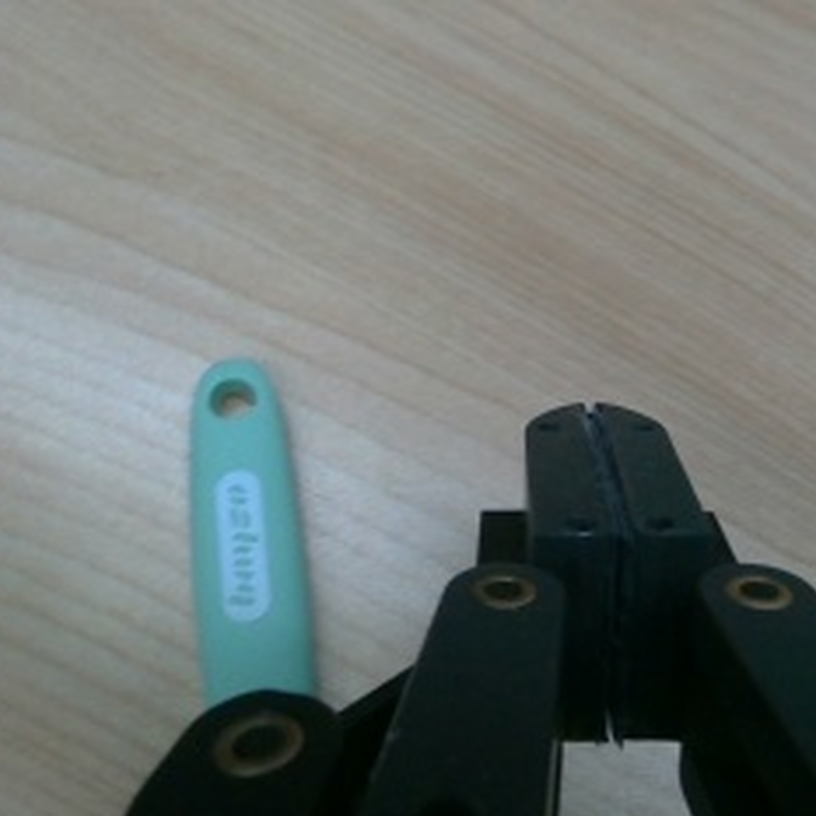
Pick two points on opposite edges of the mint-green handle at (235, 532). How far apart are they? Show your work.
True span: about 1.7 cm
Edges: (195, 536), (303, 526)
Span in pixels = sqrt((303 - 195)^2 + (536 - 526)^2) = 108 px
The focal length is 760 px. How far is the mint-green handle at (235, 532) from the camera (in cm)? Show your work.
Distance = focal length * true span / span in pixels = 760 * 1.7 / 108 = 12.0 cm
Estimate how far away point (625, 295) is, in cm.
16.3
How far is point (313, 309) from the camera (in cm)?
15.1
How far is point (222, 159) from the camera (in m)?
0.160
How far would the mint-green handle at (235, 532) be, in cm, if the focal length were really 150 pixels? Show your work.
Distance = focal length * true span / span in pixels = 150 * 1.7 / 108 = 2.4 cm
